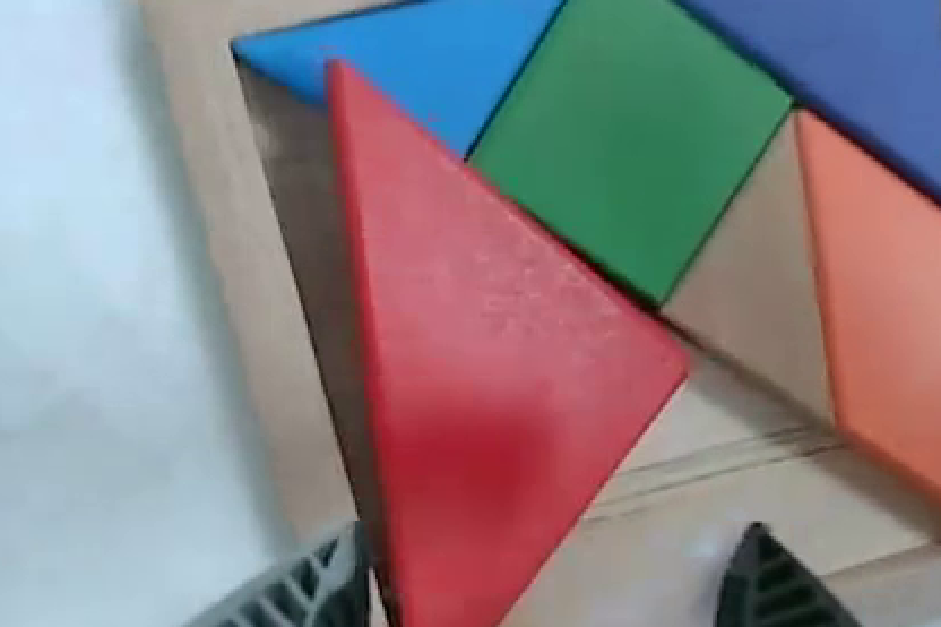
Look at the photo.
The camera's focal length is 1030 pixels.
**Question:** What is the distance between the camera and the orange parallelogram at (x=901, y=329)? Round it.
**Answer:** 14 centimeters

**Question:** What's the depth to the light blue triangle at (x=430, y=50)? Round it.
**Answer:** 13 centimeters

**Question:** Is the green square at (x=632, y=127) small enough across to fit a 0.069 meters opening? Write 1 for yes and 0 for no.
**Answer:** 1

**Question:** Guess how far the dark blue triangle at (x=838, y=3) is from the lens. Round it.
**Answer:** 13 centimeters

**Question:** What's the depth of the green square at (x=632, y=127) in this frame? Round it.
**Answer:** 13 centimeters

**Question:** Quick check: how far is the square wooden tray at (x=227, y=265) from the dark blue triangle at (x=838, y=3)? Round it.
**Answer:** 8 centimeters

